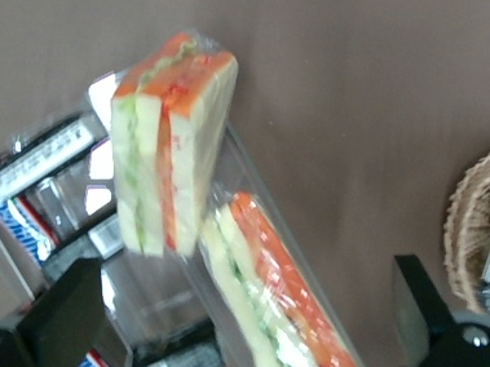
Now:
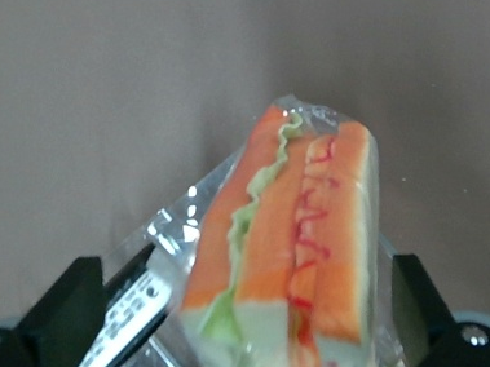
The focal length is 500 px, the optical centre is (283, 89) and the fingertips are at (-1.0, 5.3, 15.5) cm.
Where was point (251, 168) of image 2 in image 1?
[159, 56]
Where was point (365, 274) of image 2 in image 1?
[202, 103]
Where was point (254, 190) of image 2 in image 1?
[157, 66]
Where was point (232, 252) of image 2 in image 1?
[140, 89]
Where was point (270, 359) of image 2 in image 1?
[147, 133]
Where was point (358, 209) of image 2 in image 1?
[212, 86]
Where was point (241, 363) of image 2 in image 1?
[132, 136]
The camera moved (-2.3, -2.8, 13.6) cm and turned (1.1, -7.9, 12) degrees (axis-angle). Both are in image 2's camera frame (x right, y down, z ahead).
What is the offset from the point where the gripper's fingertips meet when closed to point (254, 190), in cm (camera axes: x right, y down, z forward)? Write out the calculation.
In image 1: (157, 66)
Lens distortion: small
With the camera's turn undone = (157, 66) rotated by (-1.1, 7.9, -12) degrees = (227, 95)
Shift in y = 95 - 190 = -95 px
Pixels from centre = 95 - 89 = 6 px
Depth = (focal length * move down - pixels from centre * move ahead) / shift = (500 * (-2.8) - 6 * 13.6) / (-95) = (-1400 - 81.6) / (-95) = -1481.6 / (-95) = 15.6 cm
Right of the camera = (x - centre x) * depth / focal length = (254 - 283) * 15.6 / 500 = -0.9 cm
Down from the camera = (y - centre y) * depth / focal length = (190 - 89) * 15.6 / 500 = 3.2 cm
From the fingertips = (right, down, depth) - fingertips = (-0.9, 3.2, 15.6) - (-1.0, 5.3, 15.5) = (0.1, -2.1, 0.1) cm
Between the fingers? no
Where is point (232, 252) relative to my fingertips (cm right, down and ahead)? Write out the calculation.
In image 1: (140, 89)
Lens distortion: small
With the camera's turn undone = (140, 89) rotated by (-1.1, 7.9, -12) degrees = (216, 120)
Shift in y = 120 - 252 = -132 px
Pixels from centre = 120 - 89 = 31 px
Depth = (focal length * move down - pixels from centre * move ahead) / shift = (500 * (-2.8) - 31 * 13.6) / (-132) = (-1400 - 421.6) / (-132) = -1821.6 / (-132) = 13.8 cm
Right of the camera = (x - centre x) * depth / focal length = (232 - 283) * 13.8 / 500 = -1.4 cm
Down from the camera = (y - centre y) * depth / focal length = (252 - 89) * 13.8 / 500 = 4.5 cm
From the fingertips = (right, down, depth) - fingertips = (-1.4, 4.5, 13.8) - (-1.0, 5.3, 15.5) = (-0.4, -0.8, -1.7) cm
Between the fingers? maybe
